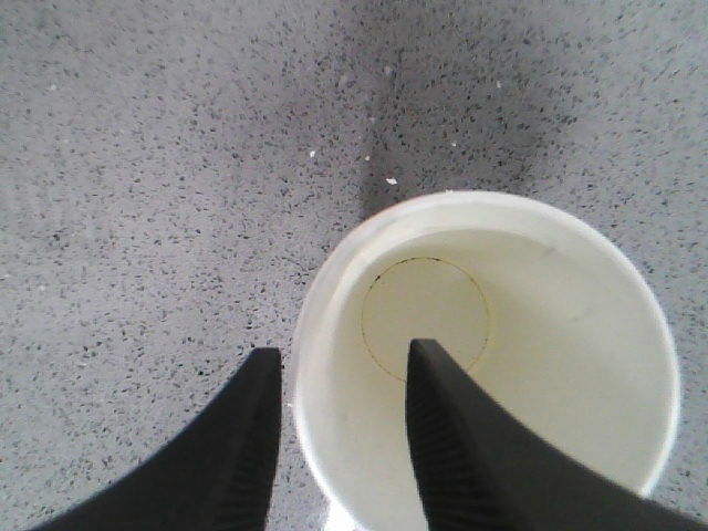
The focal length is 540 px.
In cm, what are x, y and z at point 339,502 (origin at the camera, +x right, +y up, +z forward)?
(-0.1, -6.1, 12.9)

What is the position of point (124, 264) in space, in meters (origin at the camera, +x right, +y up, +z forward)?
(-0.107, -0.011, 0.267)

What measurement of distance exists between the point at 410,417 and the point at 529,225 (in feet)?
0.188

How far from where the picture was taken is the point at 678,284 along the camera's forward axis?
251mm

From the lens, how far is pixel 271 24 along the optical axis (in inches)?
10.63

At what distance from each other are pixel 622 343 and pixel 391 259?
0.123 meters

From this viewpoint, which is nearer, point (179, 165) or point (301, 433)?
point (301, 433)

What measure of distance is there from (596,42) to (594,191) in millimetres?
71

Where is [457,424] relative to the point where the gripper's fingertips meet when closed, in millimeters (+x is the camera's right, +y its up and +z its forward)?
(18, 1, -33)

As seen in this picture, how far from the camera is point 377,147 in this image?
262 millimetres

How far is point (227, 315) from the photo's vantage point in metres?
0.263

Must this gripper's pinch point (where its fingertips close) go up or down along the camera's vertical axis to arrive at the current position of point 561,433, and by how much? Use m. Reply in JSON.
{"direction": "down", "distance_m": 0.026}

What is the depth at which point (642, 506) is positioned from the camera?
64 millimetres

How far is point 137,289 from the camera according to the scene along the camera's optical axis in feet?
0.873

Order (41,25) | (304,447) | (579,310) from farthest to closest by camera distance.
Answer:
(41,25)
(579,310)
(304,447)

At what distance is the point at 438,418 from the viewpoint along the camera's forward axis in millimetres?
99

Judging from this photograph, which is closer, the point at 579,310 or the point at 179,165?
the point at 579,310

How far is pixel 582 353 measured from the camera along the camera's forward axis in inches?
6.22

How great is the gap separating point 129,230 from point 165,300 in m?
0.038

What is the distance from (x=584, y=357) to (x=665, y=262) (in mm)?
125

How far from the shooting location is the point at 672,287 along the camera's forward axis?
9.88 inches

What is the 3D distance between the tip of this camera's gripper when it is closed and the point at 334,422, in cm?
4.1

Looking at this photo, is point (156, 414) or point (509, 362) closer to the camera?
point (509, 362)

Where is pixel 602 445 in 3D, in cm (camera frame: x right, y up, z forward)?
(6.6, -5.2, 14.1)

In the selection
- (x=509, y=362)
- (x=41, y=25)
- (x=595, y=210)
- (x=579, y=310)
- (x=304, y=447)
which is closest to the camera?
(x=304, y=447)

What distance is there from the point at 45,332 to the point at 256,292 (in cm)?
10.4

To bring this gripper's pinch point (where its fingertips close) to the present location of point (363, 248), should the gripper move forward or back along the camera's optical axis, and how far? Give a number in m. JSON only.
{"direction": "forward", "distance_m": 0.020}
